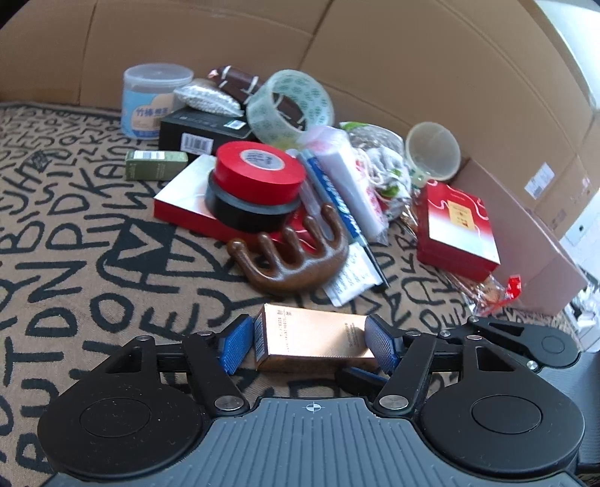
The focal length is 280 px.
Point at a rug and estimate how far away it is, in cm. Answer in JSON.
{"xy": [75, 239], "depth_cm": 15.1}
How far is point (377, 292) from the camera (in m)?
0.243
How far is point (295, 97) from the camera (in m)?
0.318
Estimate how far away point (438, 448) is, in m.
0.043
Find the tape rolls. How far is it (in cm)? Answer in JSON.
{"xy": [259, 184], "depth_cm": 19.2}
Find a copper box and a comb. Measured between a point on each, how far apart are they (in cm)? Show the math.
Copper box: at (315, 337), depth ~ 13.7 cm
Comb: at (296, 255), depth ~ 20.2 cm
Offset in the image plane ~ 4.3 cm
Depth offset = 20.2 - 13.7 = 6.5 cm
Straight-line distance = sqrt(offset in the image plane**2 + depth offset**2) = sqrt(4.3**2 + 6.5**2) = 7.8 cm
